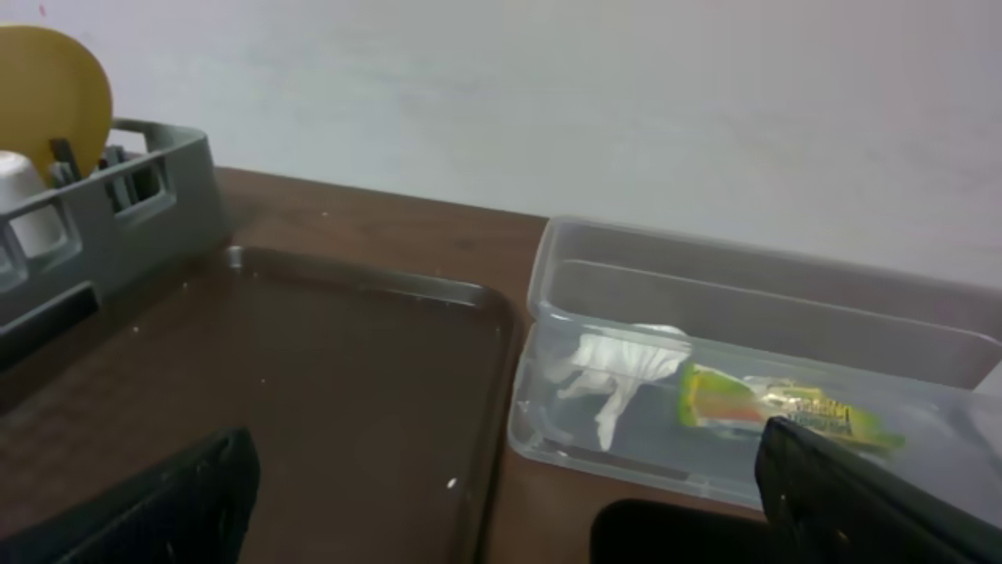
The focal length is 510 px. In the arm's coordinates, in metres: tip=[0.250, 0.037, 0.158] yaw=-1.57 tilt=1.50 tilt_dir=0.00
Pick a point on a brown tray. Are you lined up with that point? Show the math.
Brown tray: at (315, 394)
Going straight down, the gripper lands: below the picture
Gap right in the picture ≈ -0.110 m
Gap up in the picture ≈ 0.187 m
Picture right, in the arm's axes = (cos(yaw), sin(yaw)) = (cos(-1.57), sin(-1.57)) = (0.001, -1.000)
Picture up, in the arm's axes = (-sin(yaw), cos(yaw)) = (1.000, 0.001)
Move = gap right × picture right + gap up × picture up = -0.110 × (0.001, -1.000) + 0.187 × (1.000, 0.001) = (0.187, 0.110) m
New position = tip + move = (0.250, 0.037) + (0.187, 0.110) = (0.437, 0.147) m
Length of the move = √(0.187² + 0.110²) = 0.217 m
Lined up (within 0.02 m)? 0.217 ≥ 0.02, so no
